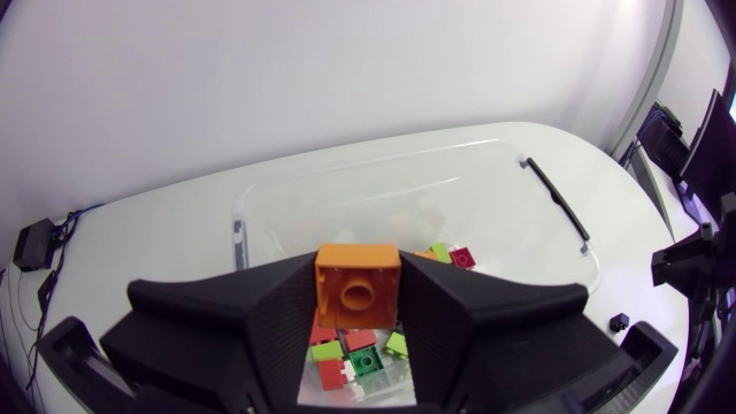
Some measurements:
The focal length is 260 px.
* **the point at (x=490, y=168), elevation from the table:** 14.4 centimetres.
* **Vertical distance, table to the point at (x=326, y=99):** 10.0 centimetres.
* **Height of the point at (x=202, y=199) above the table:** 0.0 centimetres.
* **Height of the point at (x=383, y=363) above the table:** 1.9 centimetres.
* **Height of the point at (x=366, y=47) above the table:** 18.9 centimetres.
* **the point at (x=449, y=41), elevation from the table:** 20.0 centimetres.
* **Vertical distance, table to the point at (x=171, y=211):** 0.0 centimetres.
